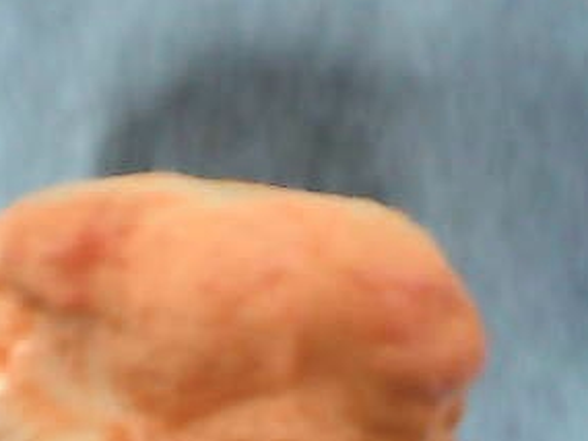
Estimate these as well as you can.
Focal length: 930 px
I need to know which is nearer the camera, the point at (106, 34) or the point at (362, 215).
the point at (362, 215)
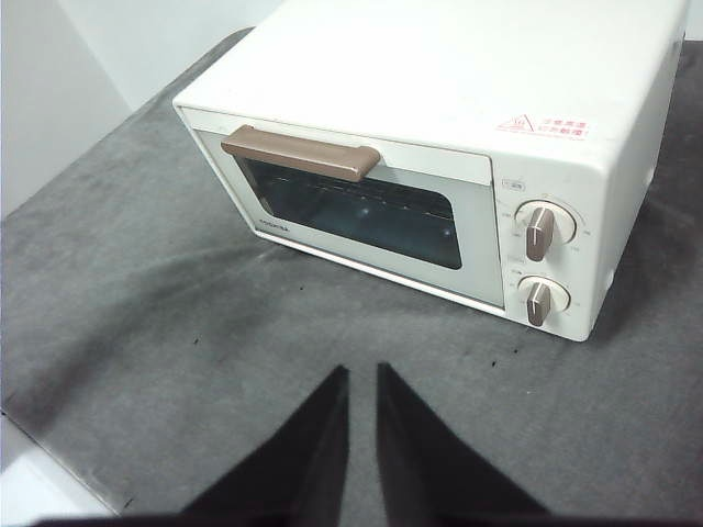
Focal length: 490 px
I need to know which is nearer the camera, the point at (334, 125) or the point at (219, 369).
the point at (334, 125)
